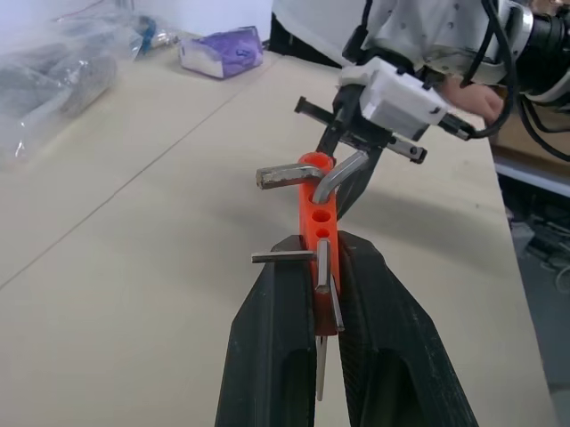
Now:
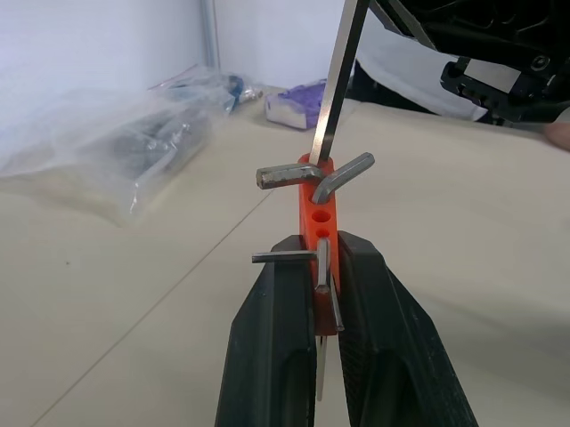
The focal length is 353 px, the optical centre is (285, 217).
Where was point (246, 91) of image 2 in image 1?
[159, 34]
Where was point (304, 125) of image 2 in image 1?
[220, 74]
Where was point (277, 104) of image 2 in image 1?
[192, 50]
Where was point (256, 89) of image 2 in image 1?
[170, 33]
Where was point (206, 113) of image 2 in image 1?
[109, 52]
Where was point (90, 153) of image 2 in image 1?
out of view
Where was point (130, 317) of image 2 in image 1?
[15, 263]
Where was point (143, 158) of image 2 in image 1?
[34, 97]
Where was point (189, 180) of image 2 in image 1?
[90, 124]
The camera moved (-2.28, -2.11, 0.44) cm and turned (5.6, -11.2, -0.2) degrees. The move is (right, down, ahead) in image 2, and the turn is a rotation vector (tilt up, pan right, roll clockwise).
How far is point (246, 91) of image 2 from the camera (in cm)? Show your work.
Match in image 1: (159, 34)
Lens distortion: small
Without the rotation = (159, 34) rotated by (-5.6, 11.2, 0.2) degrees = (237, 83)
Shift in x = 237 - 246 = -9 px, too small to triangulate
Depth: about 69.2 cm
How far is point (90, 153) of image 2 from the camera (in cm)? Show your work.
Match in image 1: out of view, so can't triangulate
Depth: about 41.0 cm
